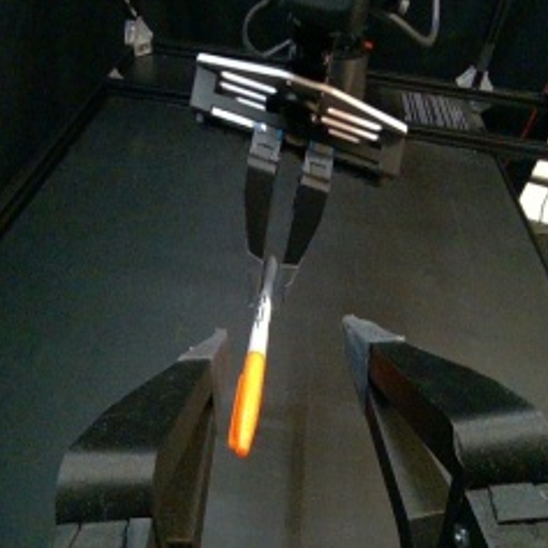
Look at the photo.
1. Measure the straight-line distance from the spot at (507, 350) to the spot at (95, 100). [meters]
0.722
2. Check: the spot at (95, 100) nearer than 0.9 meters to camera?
Yes
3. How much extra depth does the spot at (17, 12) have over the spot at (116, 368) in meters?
0.129
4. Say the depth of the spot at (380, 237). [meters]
0.515
